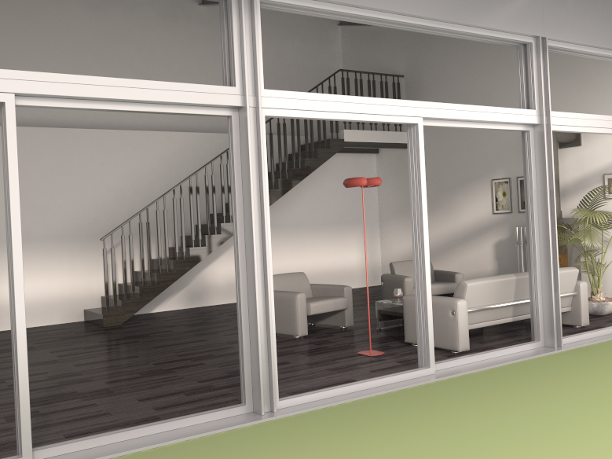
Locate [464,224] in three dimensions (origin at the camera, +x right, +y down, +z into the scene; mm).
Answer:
(2798, -91, 12159)

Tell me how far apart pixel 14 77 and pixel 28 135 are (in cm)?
692

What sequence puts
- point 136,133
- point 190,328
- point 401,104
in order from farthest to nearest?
1. point 136,133
2. point 190,328
3. point 401,104

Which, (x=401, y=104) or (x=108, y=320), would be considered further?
(x=108, y=320)

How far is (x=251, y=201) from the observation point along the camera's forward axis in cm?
496

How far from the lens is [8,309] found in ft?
34.3

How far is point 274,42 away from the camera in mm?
14100

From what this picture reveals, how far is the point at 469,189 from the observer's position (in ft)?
39.4

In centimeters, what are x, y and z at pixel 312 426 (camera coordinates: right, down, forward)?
(4, 132, 470)

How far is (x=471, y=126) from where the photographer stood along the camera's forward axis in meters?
6.34

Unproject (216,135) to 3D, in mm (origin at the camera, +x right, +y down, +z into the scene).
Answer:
(-1568, -1650, 12283)

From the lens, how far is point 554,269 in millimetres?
6804

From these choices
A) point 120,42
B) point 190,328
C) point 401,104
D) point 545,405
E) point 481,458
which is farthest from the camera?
point 120,42

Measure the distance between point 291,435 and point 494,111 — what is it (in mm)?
3560

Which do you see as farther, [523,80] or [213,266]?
[213,266]

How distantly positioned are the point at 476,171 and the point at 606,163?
251cm

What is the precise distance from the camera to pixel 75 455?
4.34 metres

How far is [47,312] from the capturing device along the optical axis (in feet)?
35.2

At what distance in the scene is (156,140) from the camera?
11695 mm

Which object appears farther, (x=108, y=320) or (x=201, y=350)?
(x=108, y=320)

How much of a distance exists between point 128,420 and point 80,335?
4733 millimetres

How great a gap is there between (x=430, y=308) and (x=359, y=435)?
177cm

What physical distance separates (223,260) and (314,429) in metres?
7.87
